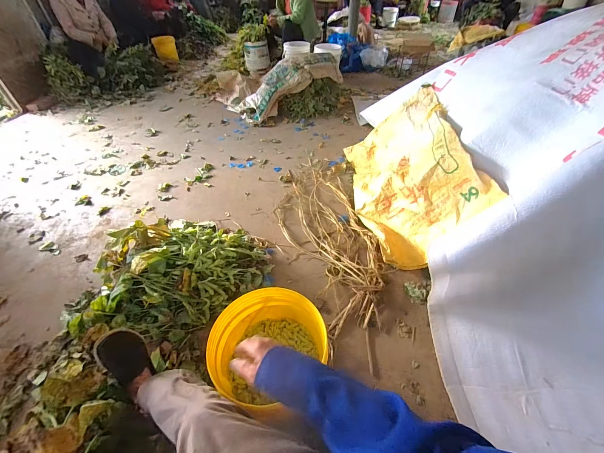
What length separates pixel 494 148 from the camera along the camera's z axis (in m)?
0.880

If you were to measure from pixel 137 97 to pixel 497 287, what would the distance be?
2.786 metres

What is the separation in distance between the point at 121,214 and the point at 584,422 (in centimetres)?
171.5

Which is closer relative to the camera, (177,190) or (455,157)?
(455,157)

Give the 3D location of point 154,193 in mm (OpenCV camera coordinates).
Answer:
(-749, -169, 1372)

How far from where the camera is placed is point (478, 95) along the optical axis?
1.065m

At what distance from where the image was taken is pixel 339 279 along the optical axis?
0.951 m

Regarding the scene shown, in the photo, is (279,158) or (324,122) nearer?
(279,158)

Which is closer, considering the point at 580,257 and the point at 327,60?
the point at 580,257

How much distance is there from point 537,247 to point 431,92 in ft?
3.254

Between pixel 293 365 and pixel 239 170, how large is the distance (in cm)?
126.6

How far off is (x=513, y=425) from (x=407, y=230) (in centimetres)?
66.0

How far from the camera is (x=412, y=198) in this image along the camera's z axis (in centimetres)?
105.5

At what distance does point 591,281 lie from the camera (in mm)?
670

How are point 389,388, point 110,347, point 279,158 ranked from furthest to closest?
point 279,158 > point 389,388 > point 110,347

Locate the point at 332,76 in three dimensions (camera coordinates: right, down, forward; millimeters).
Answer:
(229, -1131, 2046)

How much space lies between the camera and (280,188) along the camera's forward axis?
1372mm

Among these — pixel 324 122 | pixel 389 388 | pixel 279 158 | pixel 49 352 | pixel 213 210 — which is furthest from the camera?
pixel 324 122

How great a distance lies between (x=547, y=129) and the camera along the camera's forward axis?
800mm

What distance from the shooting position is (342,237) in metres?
1.092

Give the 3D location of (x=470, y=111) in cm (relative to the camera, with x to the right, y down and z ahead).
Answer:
(65.4, -44.5, 104.8)

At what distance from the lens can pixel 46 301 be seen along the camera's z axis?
96.4 centimetres

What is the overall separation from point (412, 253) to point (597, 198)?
517mm
